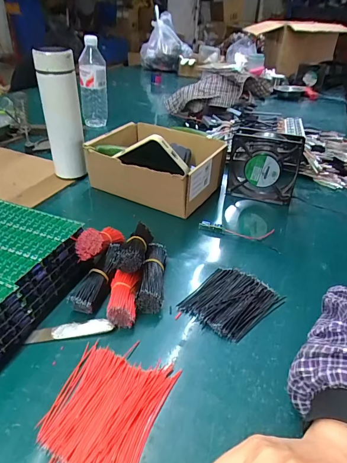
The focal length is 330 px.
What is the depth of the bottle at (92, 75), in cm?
90.8
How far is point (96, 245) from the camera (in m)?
0.432
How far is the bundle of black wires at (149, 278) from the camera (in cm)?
42.8
